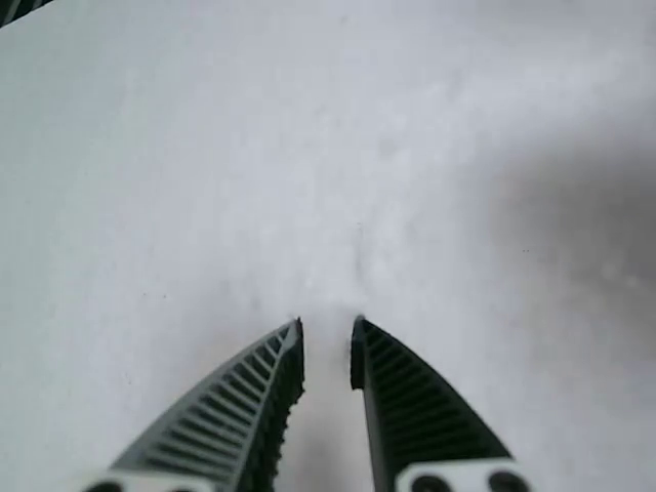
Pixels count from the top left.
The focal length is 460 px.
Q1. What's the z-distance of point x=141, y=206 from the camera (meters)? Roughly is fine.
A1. 0.25 m.

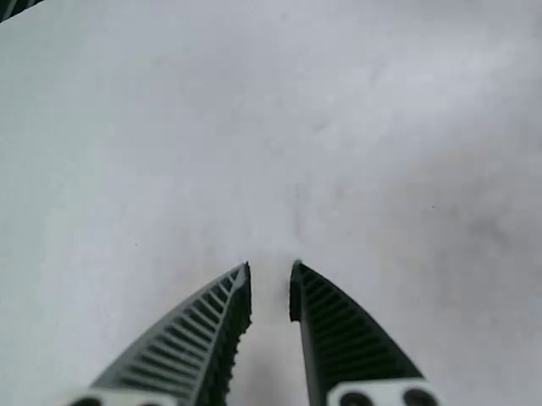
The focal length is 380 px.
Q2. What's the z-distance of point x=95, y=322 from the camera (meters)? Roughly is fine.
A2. 0.21 m.

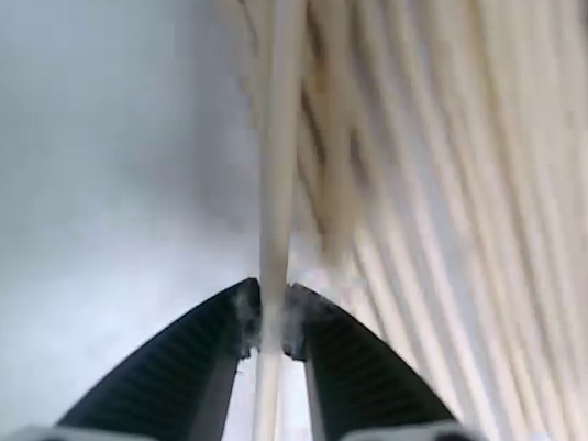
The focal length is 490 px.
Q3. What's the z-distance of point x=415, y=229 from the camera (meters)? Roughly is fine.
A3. 0.14 m.

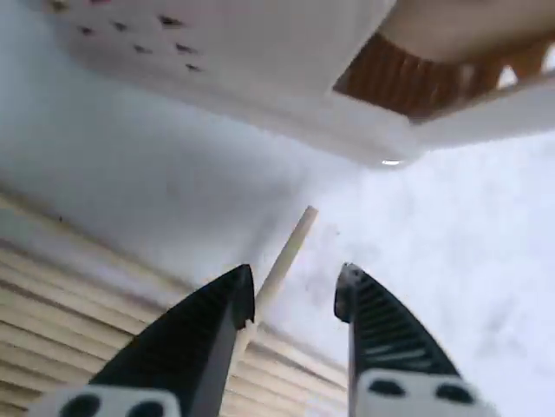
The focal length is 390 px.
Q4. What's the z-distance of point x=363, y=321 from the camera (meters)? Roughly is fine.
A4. 0.10 m.

